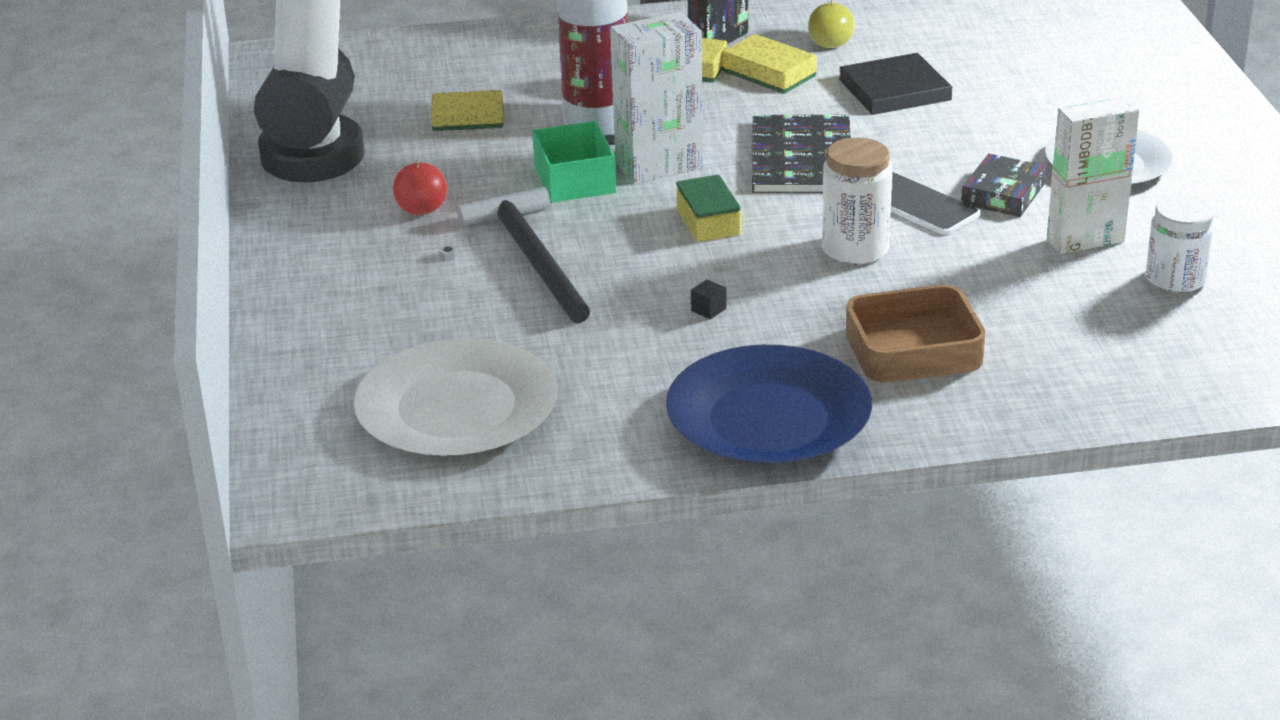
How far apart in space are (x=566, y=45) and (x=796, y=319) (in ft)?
1.793

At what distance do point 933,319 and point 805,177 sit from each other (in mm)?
336

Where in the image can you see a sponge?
(708, 208)

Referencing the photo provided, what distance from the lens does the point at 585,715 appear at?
2986mm

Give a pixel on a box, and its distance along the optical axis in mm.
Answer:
[1092,174], 2506 mm

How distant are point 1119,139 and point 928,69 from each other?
18.59 inches

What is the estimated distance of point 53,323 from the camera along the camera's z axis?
12.621 feet

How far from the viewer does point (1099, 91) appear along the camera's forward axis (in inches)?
113.93

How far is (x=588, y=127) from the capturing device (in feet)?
9.034

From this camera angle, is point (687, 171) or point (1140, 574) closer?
point (687, 171)

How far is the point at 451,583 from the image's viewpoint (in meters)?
3.226

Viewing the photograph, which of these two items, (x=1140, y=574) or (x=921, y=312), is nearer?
(x=921, y=312)

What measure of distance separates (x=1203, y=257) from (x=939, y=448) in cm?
43.6

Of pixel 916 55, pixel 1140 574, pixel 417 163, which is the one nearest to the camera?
pixel 417 163

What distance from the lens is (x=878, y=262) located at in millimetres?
2552

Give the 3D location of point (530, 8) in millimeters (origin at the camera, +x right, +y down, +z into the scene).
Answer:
(-244, -782, 4875)

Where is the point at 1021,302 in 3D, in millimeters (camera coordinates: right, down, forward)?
(430, -65, 2472)

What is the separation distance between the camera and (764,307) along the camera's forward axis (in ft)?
8.130

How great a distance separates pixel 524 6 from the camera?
16.027 ft
